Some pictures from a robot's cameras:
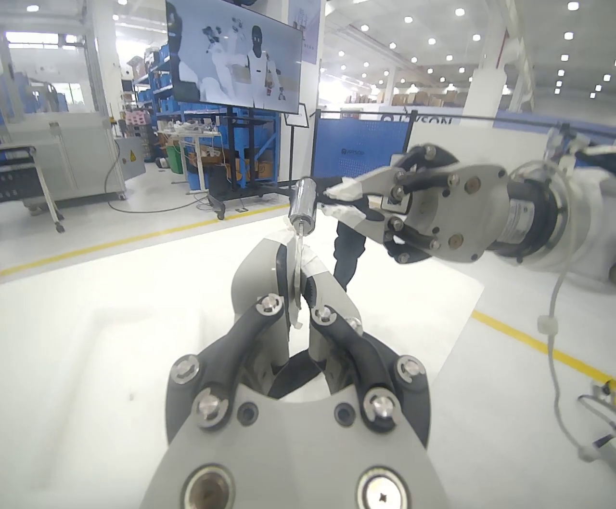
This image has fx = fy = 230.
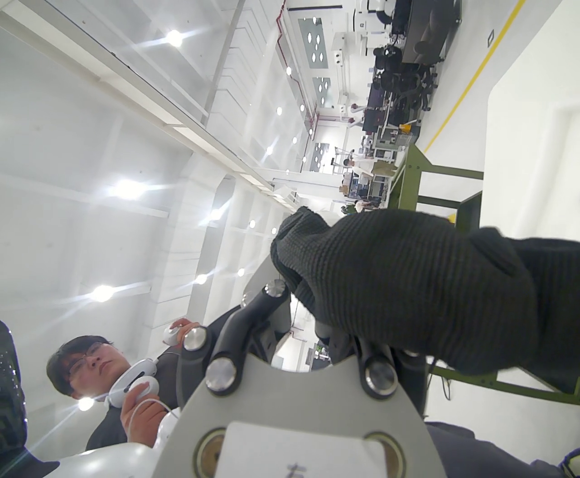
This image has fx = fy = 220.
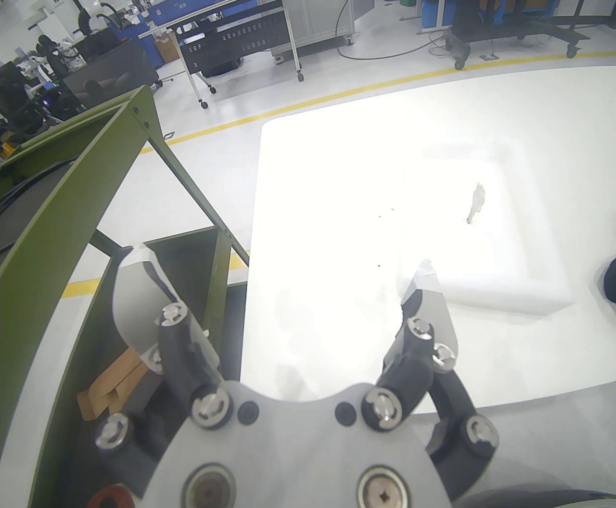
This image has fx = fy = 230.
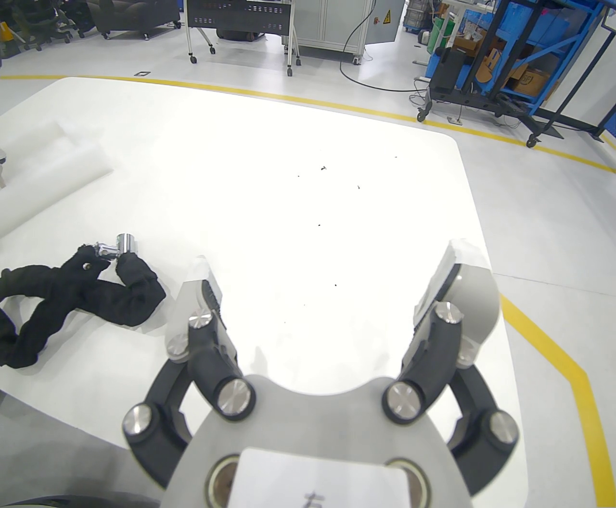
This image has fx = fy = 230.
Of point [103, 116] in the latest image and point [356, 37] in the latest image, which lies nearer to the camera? Point [103, 116] in the latest image.
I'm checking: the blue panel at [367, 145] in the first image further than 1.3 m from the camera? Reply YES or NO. YES
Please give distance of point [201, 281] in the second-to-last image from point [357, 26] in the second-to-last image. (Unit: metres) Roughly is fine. Close to 4.3 m.
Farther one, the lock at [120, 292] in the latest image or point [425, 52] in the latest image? Point [425, 52] in the latest image is more distant.
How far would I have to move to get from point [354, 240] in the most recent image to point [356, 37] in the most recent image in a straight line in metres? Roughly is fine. 3.4 m
